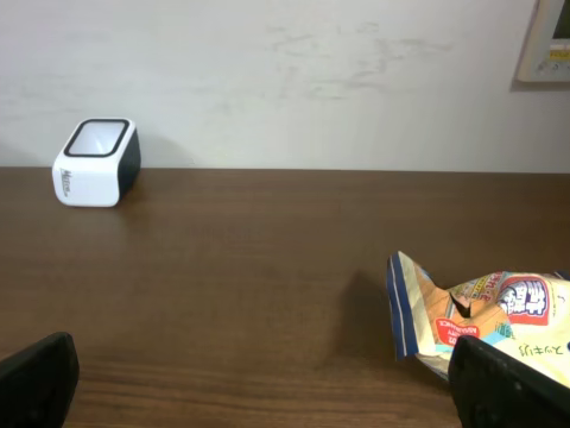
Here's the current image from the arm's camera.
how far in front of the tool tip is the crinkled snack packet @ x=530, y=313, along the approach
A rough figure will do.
6 in

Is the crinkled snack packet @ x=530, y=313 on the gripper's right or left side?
right

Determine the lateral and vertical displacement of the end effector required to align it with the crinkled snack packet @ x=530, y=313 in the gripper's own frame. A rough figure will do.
8 in right, 4 in down

